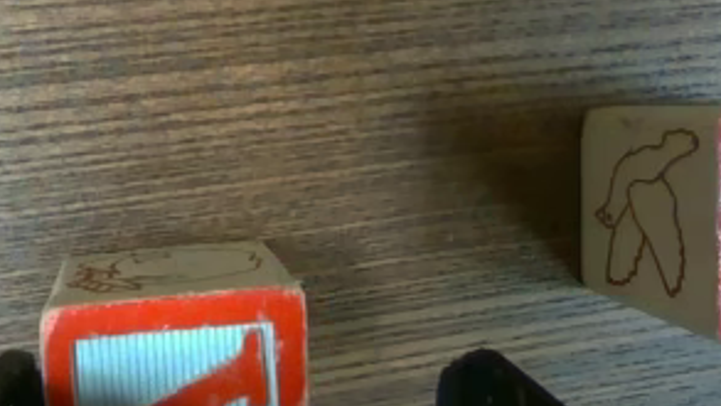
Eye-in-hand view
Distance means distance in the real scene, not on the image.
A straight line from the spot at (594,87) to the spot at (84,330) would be 9.0 cm long.
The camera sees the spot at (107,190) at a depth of 11.6 cm.
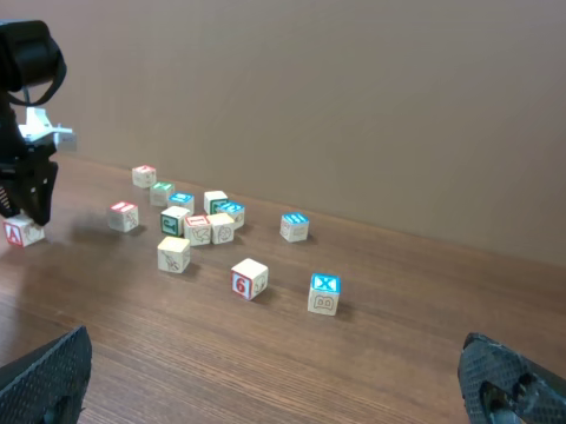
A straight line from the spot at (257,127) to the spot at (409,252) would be 31.0 cm long.
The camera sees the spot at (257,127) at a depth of 63.3 cm.
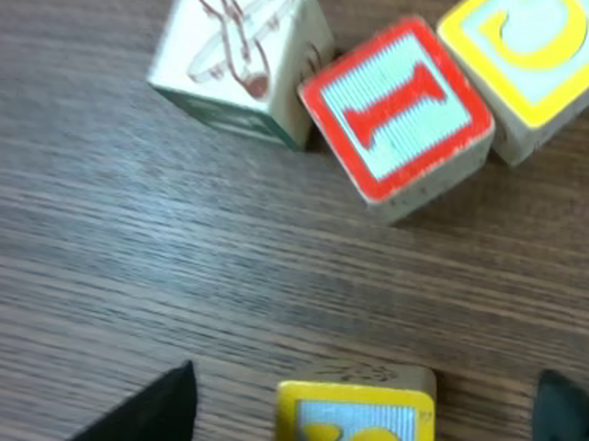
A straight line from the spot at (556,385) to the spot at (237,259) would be 8.3 cm long.
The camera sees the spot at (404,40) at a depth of 10.2 cm.
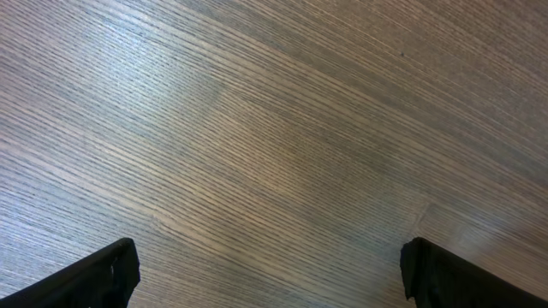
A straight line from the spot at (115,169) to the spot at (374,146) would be 16.6 cm long.
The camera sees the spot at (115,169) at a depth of 16.8 cm.
